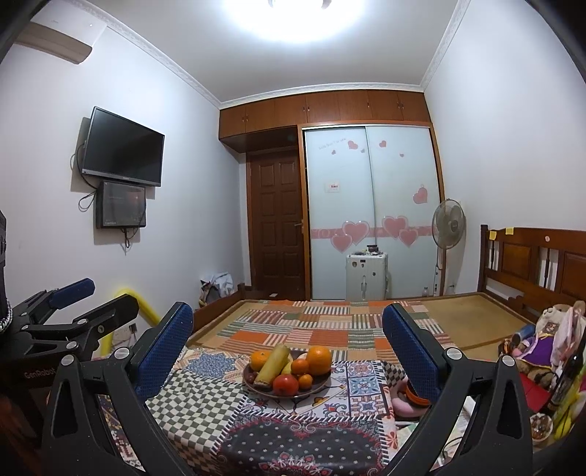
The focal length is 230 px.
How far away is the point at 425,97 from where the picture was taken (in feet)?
6.19

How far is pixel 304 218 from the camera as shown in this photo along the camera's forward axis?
2.34 m

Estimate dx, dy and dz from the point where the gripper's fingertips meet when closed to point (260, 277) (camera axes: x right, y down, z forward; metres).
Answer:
(-0.362, 0.462, 3.073)

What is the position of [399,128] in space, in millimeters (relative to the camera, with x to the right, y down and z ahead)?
(1246, -1257, 2043)

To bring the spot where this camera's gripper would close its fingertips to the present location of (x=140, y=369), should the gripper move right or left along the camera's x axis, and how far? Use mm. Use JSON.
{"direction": "left", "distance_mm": 56}

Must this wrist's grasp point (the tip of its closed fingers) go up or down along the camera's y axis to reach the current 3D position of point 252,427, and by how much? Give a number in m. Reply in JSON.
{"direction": "down", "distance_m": 0.280}

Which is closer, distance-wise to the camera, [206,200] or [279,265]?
[206,200]

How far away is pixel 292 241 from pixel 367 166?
139.3cm

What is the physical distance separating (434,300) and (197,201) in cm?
227.3

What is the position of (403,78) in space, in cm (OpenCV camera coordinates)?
(132.4, -185.7, 179.8)

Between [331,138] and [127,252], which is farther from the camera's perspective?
[331,138]

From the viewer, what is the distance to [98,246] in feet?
3.41

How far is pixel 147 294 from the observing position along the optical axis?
1.44 metres

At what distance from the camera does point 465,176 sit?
145.8cm

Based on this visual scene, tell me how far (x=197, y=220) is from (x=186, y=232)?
0.23 m

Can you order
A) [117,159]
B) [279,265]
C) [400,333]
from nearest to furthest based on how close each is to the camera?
[400,333], [117,159], [279,265]

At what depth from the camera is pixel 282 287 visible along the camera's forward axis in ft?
10.22

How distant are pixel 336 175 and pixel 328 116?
0.70m

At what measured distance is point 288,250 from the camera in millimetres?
3062

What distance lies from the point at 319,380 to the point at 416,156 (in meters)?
2.42

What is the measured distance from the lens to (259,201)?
3.14 m

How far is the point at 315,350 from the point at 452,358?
0.42m

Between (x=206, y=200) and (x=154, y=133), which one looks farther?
(x=206, y=200)

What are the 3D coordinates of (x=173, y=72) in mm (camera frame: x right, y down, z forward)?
(-1085, -1645, 1517)

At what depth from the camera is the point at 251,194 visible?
3159 millimetres

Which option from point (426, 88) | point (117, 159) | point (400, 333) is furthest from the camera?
point (426, 88)

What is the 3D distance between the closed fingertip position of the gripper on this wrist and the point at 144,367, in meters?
0.09
